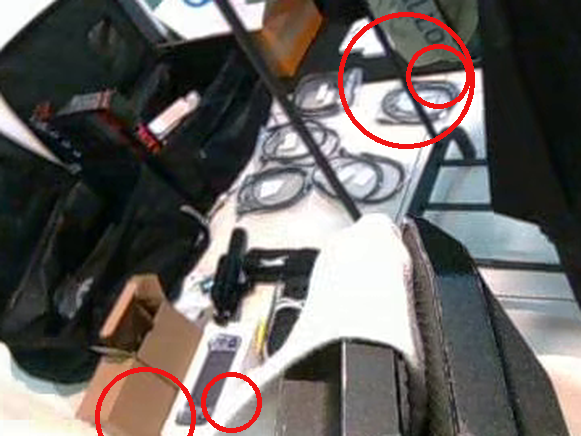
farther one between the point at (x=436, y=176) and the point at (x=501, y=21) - the point at (x=436, y=176)
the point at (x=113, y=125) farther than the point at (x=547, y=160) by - 35 in
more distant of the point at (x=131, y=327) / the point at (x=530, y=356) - the point at (x=131, y=327)
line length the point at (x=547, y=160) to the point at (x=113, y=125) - 43 in
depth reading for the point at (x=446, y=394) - 3 in
